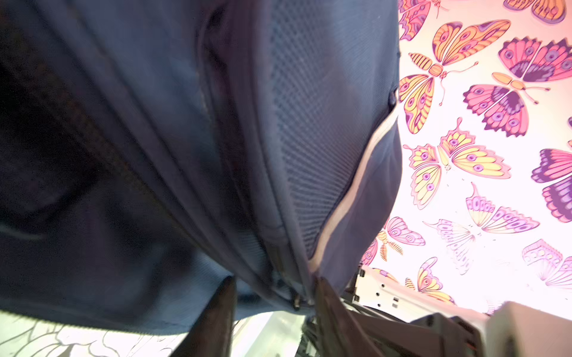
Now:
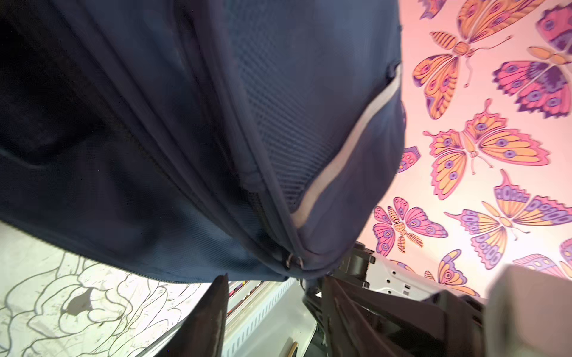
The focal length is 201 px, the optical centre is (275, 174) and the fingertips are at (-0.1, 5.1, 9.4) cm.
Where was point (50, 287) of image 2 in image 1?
[22, 352]
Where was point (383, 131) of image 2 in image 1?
[384, 158]
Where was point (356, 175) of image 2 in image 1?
[360, 205]
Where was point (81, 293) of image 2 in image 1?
[60, 353]
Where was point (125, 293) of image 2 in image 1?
[111, 343]
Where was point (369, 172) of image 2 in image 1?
[372, 201]
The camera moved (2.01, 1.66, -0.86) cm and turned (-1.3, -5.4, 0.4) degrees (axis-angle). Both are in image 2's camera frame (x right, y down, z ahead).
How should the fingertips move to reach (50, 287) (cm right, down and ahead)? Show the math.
In image 1: (22, 352)
Lens distortion: small
With the camera's turn undone = (22, 352) rotated by (1.3, 5.4, -0.4) degrees = (71, 328)
Disparity in y = 328 - 287 = 41 px
Pixels from centre = 328 - 174 = 154 px
Depth = (focal length * move down - pixels from centre * move ahead) / disparity = (201 * 1.66 - 154 * (-0.86)) / 41 = (333.66 - (-132.44)) / 41 = 466.1 / 41 = 11.4 cm
Right of the camera ≈ -12.7 cm
Down from the camera ≈ 6.1 cm
Offset = (right, down, depth) - fingertips = (-12.7, 6.1, 11.4) - (-0.1, 5.1, 9.4) = (-12.6, 1.0, 2.0) cm
Is that point where the fingertips would close? no
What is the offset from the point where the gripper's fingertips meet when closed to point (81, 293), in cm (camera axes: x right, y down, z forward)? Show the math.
In image 1: (60, 353)
Lens distortion: small
With the camera's turn undone = (60, 353) rotated by (1.3, 5.4, -0.4) degrees = (101, 331)
Disparity in y = 331 - 293 = 38 px
Pixels from centre = 331 - 174 = 157 px
Depth = (focal length * move down - pixels from centre * move ahead) / disparity = (201 * 1.66 - 157 * (-0.86)) / 38 = (333.66 - (-135.02)) / 38 = 468.68 / 38 = 12.3 cm
Right of the camera ≈ -11.9 cm
Down from the camera ≈ 6.9 cm
Offset = (right, down, depth) - fingertips = (-11.9, 6.9, 12.3) - (-0.1, 5.1, 9.4) = (-11.8, 1.8, 2.9) cm
Is that point where the fingertips would close? no
